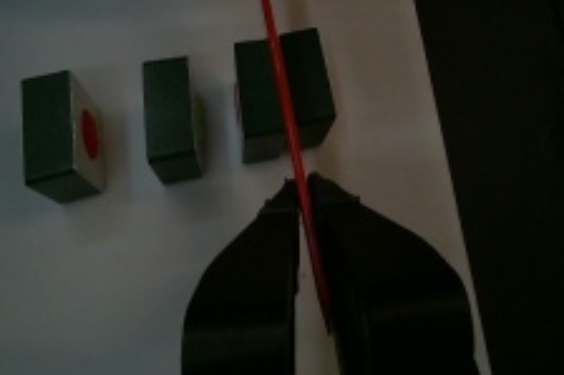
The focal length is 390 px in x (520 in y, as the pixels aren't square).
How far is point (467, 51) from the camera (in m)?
0.23
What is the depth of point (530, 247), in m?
0.21
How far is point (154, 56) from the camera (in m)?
0.21
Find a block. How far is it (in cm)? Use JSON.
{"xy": [61, 124], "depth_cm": 16.3}
